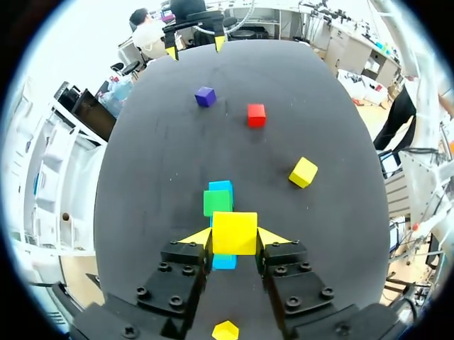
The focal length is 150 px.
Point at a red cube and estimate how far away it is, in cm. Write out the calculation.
Position in the image: (256, 110)
Edge pixels: (247, 116), (265, 116)
Size in pixels = 265 - 247 = 18 px
Real size: about 3.0 cm
Distance = focal length * real size / size in pixels = 150 * 3.0 / 18 = 25.0 cm
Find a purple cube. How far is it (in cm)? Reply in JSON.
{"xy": [206, 95], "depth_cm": 26.8}
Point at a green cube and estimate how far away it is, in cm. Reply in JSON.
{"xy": [218, 200], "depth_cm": 16.9}
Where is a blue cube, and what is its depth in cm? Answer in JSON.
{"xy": [220, 184], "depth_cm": 20.6}
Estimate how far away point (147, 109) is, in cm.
32.4
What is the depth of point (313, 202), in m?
0.21
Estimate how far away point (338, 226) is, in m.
0.19
